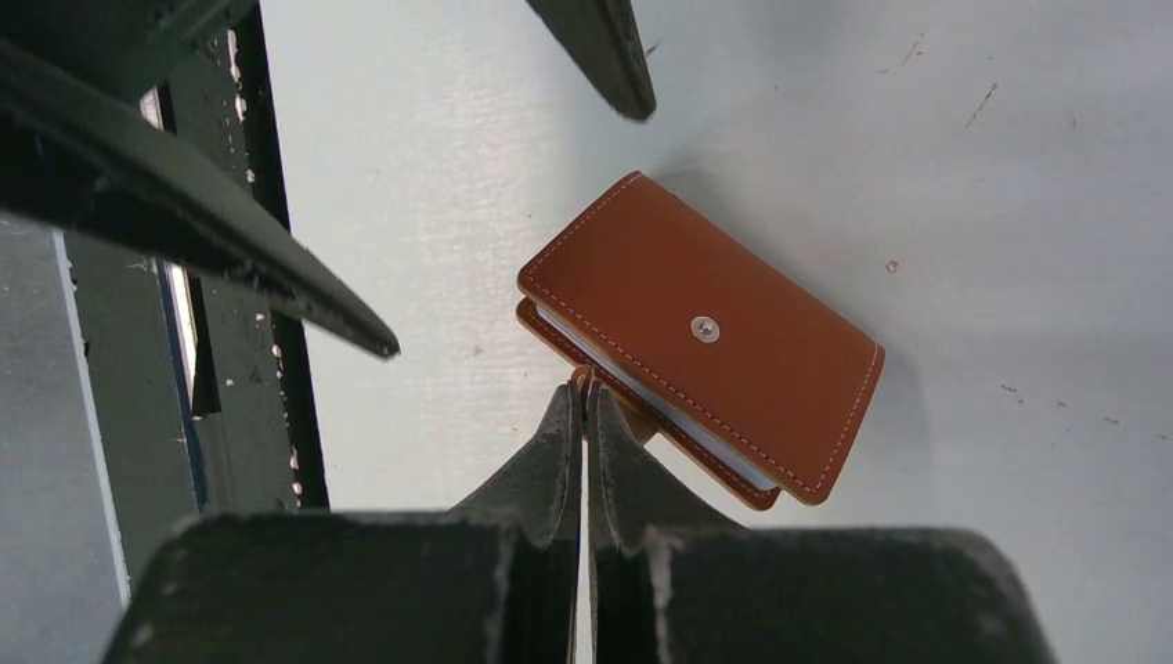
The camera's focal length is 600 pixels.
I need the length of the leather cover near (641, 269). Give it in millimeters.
103 millimeters
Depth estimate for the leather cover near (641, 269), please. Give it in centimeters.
18.1 centimeters
